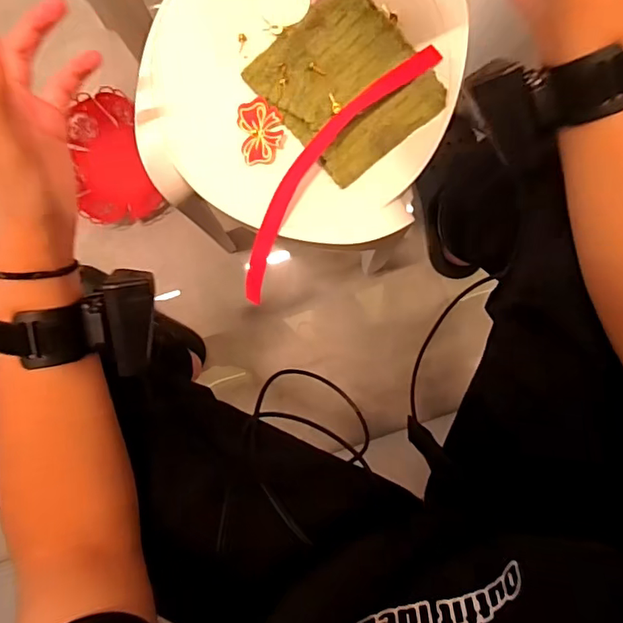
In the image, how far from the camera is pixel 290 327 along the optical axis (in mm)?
881

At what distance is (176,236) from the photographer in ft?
2.829

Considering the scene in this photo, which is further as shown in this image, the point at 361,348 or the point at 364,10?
the point at 361,348

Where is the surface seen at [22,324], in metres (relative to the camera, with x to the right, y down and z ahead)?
(-0.171, 0.008, 0.307)

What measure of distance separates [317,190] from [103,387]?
0.224m

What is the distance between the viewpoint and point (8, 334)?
30.8cm

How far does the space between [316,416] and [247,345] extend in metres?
0.170

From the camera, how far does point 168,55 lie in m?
0.445

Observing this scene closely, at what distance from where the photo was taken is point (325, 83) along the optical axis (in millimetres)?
422

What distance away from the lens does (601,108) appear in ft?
0.965

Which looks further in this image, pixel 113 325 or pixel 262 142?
pixel 262 142

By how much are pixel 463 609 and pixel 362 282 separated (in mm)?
622

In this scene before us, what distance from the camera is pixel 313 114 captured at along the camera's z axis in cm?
41.4

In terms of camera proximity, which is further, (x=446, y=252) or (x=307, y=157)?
(x=446, y=252)

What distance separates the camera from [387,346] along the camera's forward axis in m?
0.920

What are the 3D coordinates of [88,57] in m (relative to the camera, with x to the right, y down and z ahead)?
(-0.139, -0.158, 0.323)

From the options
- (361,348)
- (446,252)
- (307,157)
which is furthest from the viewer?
(361,348)

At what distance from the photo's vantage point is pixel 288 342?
88.8 cm

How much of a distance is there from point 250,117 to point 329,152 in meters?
0.072

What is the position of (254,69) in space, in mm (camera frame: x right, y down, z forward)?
(-46, -196, 419)

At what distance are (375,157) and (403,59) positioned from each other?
80 mm

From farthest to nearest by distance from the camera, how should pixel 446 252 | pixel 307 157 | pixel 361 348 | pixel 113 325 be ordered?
pixel 361 348 > pixel 446 252 > pixel 307 157 > pixel 113 325

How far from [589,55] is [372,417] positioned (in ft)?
2.397
